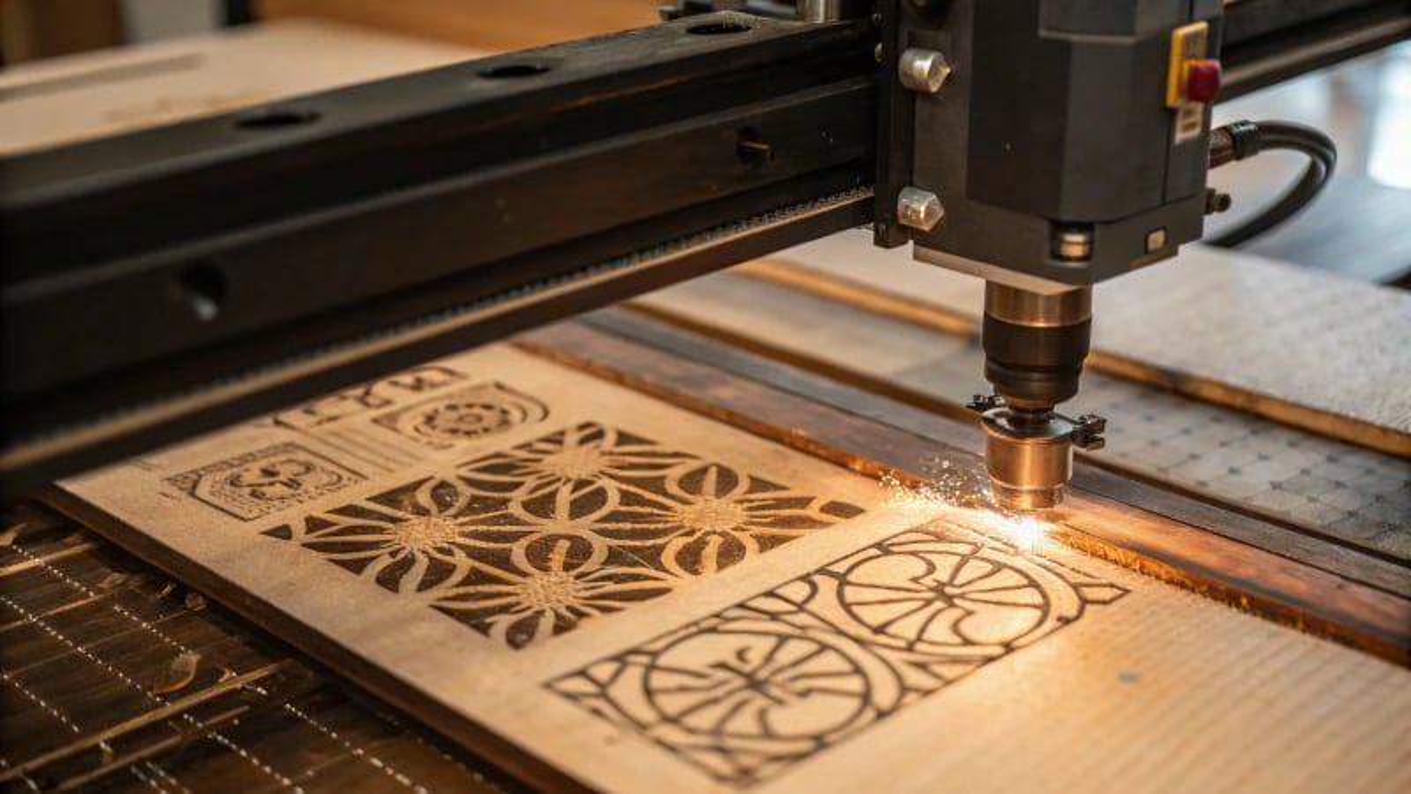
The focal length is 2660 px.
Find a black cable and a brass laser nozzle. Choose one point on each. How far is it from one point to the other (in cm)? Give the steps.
Black cable: at (1265, 142), depth ~ 150.6 cm
Brass laser nozzle: at (1034, 454), depth ~ 144.3 cm
Gap in the image plane ~ 22.4 cm
Depth gap = 150.6 - 144.3 = 6.3 cm
Distance = sqrt(gap in the image plane**2 + depth gap**2) = sqrt(22.4**2 + 6.3**2) = 23.3 cm
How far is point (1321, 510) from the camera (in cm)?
153.6
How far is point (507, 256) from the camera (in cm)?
123.1
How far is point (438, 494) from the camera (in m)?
1.530
